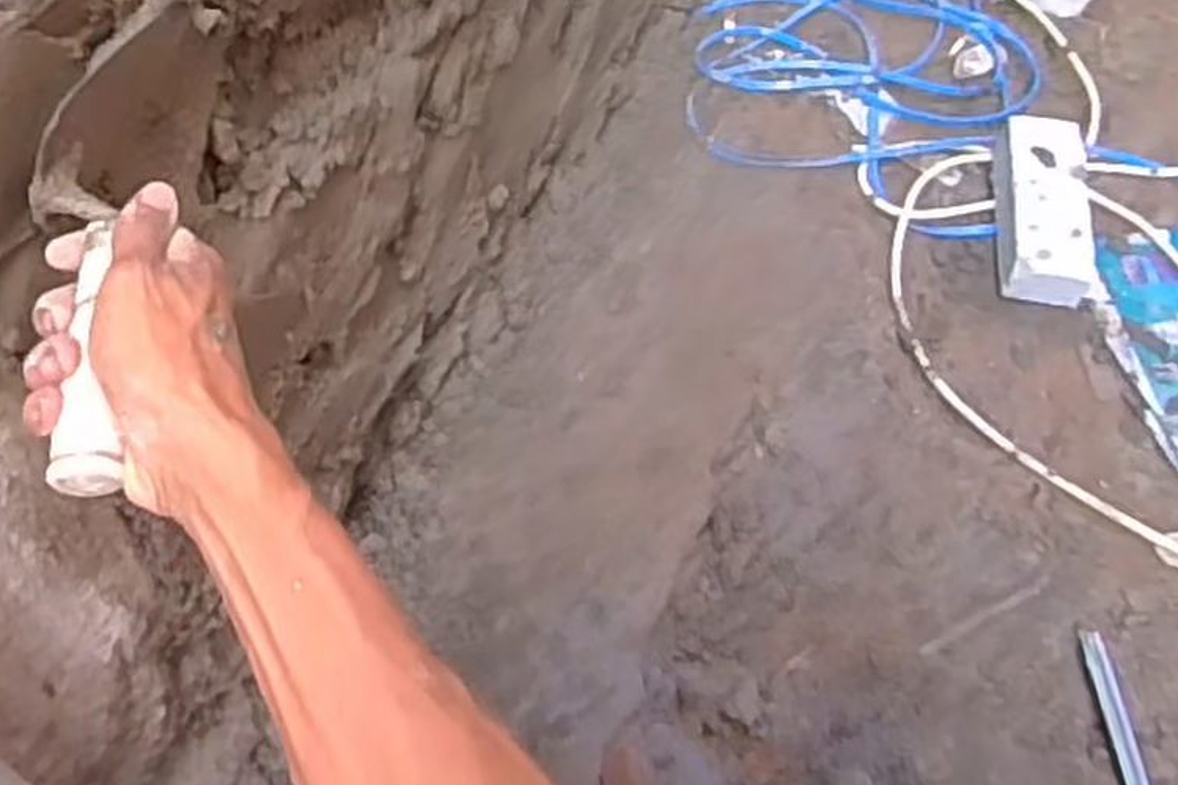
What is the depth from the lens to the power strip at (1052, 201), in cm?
117.0
